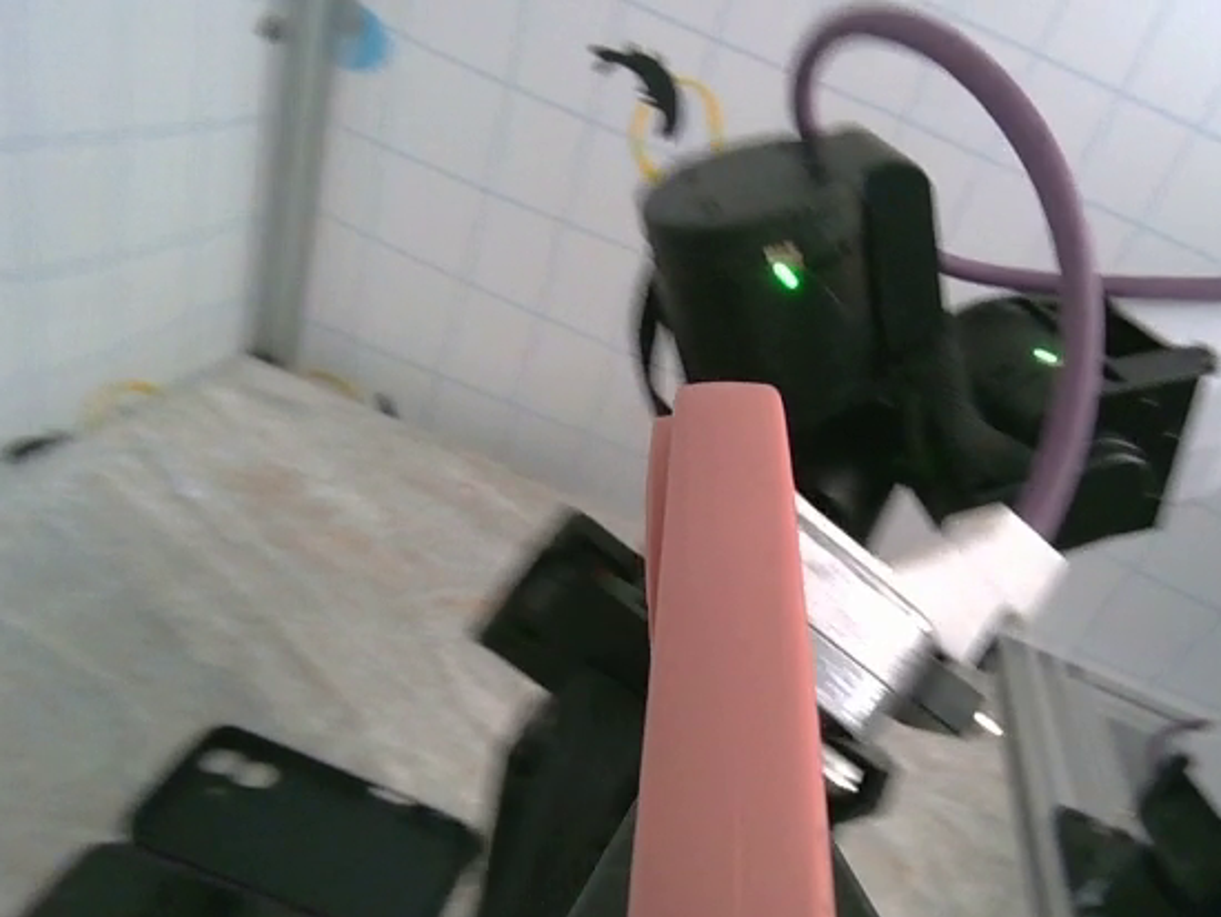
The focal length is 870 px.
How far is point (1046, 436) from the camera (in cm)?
22.4
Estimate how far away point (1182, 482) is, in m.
0.27
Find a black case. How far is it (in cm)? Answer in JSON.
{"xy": [249, 811], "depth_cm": 41.5}
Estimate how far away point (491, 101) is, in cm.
67.8
